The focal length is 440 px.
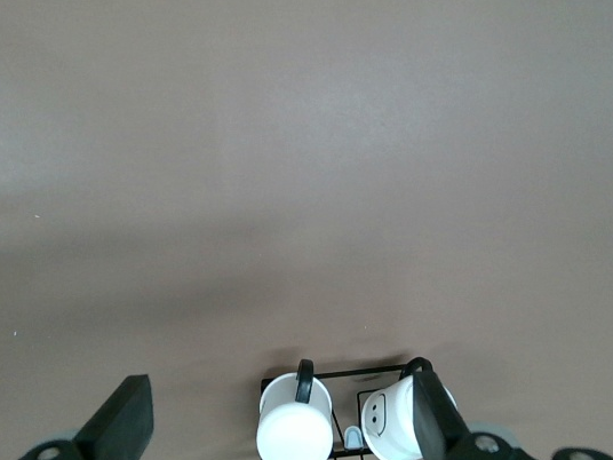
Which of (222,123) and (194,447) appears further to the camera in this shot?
(194,447)

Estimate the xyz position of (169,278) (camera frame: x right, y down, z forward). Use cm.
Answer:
(-19.0, 6.7, 61.9)

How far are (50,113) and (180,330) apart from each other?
33.8 cm

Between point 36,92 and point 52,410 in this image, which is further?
point 52,410

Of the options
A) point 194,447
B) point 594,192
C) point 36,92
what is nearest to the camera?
point 36,92

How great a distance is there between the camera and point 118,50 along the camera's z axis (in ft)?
1.862

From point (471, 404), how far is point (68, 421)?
0.593 meters

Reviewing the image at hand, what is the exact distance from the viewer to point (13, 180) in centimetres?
59.1

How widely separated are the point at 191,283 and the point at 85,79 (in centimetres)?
30.3

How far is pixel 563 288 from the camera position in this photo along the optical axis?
2.090 feet

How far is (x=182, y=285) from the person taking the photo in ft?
2.037

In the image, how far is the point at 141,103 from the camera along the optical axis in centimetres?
57.9

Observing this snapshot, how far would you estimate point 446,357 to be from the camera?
0.649 meters

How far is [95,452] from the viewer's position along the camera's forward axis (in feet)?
0.379

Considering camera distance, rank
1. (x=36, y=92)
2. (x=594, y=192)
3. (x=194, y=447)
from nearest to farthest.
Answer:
(x=36, y=92) < (x=594, y=192) < (x=194, y=447)

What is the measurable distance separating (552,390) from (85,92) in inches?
31.10

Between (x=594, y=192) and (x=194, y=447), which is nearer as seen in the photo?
(x=594, y=192)

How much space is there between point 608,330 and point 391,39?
529 mm

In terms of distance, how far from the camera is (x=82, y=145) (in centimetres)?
58.6

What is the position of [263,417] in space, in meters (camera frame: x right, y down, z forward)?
(-0.050, 0.218, 0.520)

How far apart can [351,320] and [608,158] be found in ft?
1.405

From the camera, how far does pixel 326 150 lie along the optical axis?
0.596 m

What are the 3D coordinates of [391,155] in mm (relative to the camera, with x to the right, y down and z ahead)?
(116, -102, 599)
